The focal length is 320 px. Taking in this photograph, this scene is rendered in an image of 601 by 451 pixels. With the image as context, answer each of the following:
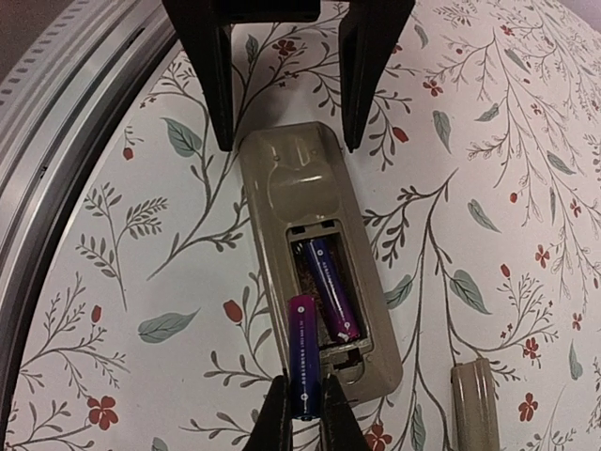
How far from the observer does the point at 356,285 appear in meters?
0.127

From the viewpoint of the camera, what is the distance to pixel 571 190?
18.2 centimetres

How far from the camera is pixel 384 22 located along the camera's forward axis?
0.111 metres

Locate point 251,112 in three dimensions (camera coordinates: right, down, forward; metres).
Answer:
(-0.029, -0.063, 0.173)

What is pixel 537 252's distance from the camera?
0.162m

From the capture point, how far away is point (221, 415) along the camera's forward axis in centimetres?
12.3

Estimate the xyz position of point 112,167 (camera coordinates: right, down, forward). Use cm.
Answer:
(-10.5, -3.1, 15.5)

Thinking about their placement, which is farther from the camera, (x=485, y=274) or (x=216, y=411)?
(x=485, y=274)

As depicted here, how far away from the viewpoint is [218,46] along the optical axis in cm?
11.3

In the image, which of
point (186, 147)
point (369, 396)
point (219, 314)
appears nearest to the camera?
point (369, 396)

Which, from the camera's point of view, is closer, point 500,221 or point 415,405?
point 415,405

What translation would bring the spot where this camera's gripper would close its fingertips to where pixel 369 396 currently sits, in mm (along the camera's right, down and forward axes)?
(26, 18, 22)

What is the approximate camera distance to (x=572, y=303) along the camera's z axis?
15.4 cm

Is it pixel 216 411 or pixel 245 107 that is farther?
pixel 245 107

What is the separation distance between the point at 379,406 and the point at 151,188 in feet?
0.510

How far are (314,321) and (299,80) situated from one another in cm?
14.4

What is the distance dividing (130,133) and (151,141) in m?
0.016

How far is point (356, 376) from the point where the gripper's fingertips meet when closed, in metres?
0.030

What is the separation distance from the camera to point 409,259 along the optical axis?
15.4 cm

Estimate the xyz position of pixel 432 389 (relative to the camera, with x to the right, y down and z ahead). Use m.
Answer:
(0.064, 0.081, 0.134)

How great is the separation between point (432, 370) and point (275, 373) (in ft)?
0.249

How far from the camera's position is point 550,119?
203 mm

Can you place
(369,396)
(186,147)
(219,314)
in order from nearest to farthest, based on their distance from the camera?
(369,396) → (219,314) → (186,147)

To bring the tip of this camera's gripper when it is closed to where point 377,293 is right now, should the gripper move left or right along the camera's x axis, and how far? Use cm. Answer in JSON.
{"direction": "right", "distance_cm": 3.0}

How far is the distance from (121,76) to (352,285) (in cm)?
19.5

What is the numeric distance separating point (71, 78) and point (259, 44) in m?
0.139

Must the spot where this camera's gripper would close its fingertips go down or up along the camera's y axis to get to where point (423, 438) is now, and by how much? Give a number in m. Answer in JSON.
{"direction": "down", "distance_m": 0.053}
